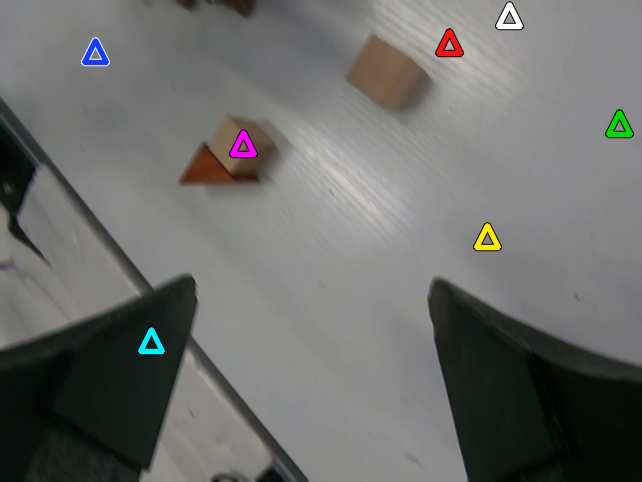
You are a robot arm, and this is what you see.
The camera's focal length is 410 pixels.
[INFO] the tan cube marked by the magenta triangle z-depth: 28 cm
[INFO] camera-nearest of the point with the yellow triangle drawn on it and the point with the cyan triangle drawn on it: The point with the cyan triangle drawn on it
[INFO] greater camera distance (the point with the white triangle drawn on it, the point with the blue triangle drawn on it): The point with the blue triangle drawn on it
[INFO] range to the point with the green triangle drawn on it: 20 cm
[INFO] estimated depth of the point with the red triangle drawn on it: 24 cm
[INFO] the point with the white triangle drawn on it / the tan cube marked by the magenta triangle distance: 18 cm
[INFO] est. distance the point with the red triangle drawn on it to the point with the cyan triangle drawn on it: 22 cm
